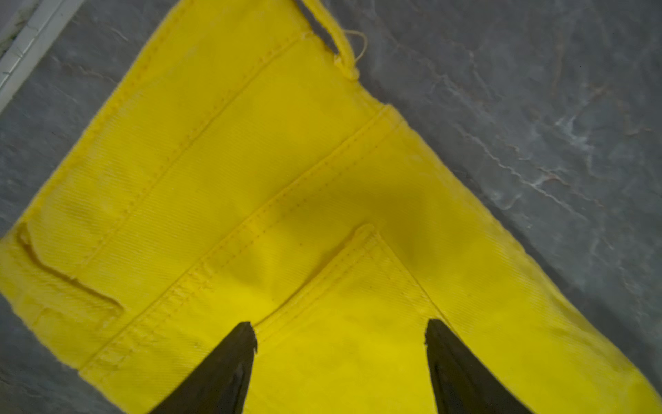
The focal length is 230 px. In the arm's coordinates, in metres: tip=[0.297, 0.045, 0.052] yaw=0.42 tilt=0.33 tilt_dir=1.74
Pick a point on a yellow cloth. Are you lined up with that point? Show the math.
Yellow cloth: at (244, 194)
Where the gripper would land: (328, 300)
Gap right in the picture: about -0.038 m
Gap up in the picture: about 0.053 m
Picture right, in the arm's axes = (cos(yaw), sin(yaw)) = (cos(0.42), sin(0.42)) = (0.913, 0.408)
Picture up, in the arm's axes = (-sin(yaw), cos(yaw)) = (-0.408, 0.913)
Move = gap right * picture right + gap up * picture up = -0.038 * (0.913, 0.408) + 0.053 * (-0.408, 0.913) = (-0.056, 0.033) m
Target = tip + move = (0.297, 0.045) + (-0.056, 0.033) = (0.241, 0.078) m
Length of the move = sqrt((-0.056)^2 + 0.033^2) = 0.065 m
Lined up (within 0.02 m)? 0.065 >= 0.02, so no
